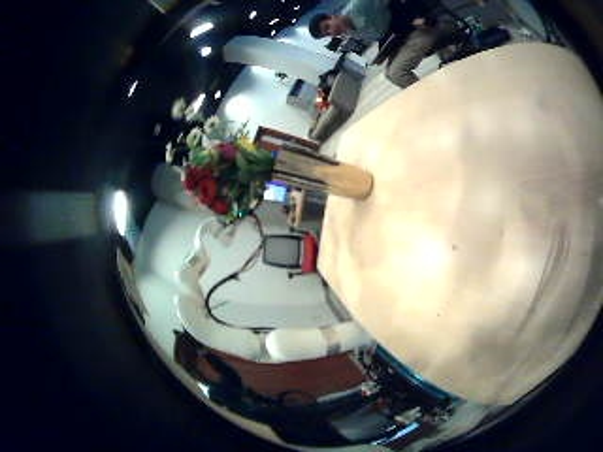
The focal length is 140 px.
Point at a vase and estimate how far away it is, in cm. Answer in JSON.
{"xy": [300, 166], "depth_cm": 32.7}
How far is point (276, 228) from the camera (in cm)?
216.9
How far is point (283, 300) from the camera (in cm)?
152.7
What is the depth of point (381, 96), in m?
1.87
